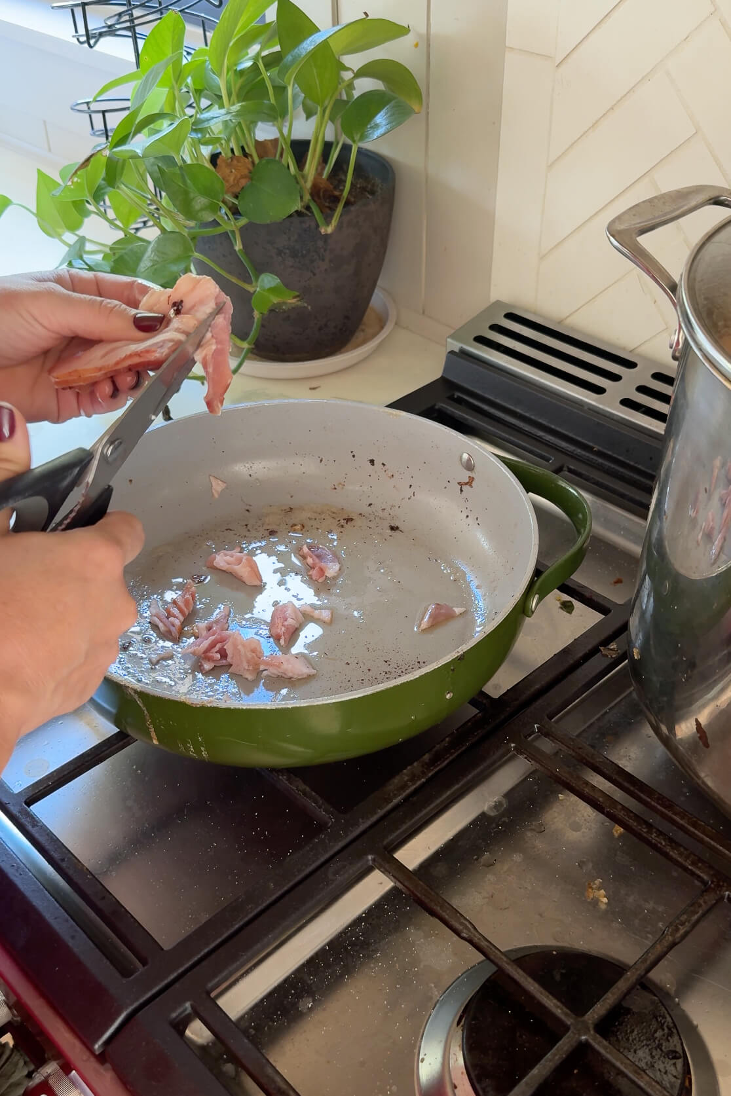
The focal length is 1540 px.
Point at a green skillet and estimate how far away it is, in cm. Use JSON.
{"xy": [378, 594], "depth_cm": 96.3}
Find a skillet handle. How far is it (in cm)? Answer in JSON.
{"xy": [571, 512], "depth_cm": 93.1}
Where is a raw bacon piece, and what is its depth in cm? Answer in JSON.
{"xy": [164, 342], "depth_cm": 87.2}
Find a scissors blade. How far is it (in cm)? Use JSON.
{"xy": [139, 416], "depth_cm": 81.5}
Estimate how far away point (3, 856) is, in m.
0.82
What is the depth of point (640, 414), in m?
1.05
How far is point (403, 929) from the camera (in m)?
0.81
